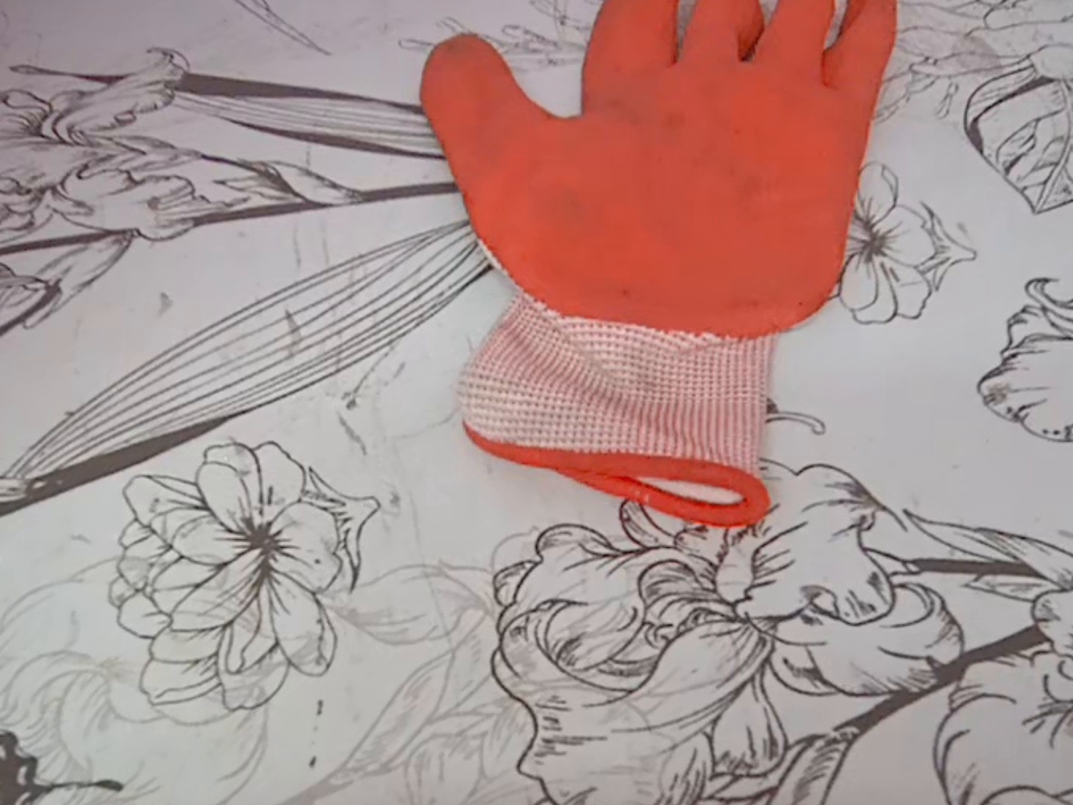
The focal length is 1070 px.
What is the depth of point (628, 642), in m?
0.212
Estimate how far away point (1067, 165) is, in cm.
30.0
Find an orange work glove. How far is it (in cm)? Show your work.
Location: (660, 216)
Opposite edges: (443, 148), (847, 242)
Size in pixels = sqrt((847 - 443)^2 + (242 - 148)^2) = 415 px
True size ≈ 10.9 cm
Distance from the camera = focal length * true size / size in pixels = 1070 * 10.9 / 415 = 28.1 cm
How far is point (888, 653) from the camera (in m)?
0.208
